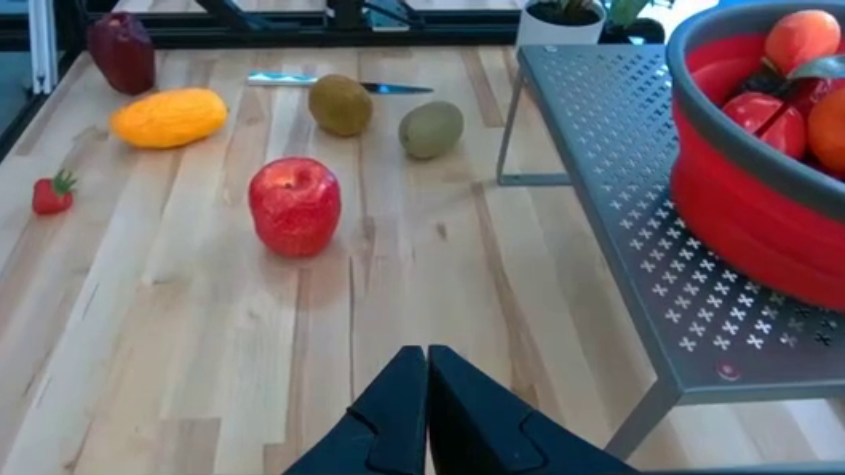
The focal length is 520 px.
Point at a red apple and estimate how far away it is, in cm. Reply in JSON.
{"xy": [296, 186], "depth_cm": 40.8}
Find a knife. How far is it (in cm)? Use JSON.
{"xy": [259, 79], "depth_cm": 64.4}
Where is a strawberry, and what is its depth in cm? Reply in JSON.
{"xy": [55, 191], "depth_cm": 47.7}
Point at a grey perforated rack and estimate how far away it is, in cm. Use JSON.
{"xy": [743, 346], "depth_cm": 23.1}
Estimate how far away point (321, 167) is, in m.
0.42
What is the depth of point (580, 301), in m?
0.42
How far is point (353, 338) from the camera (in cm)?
39.5
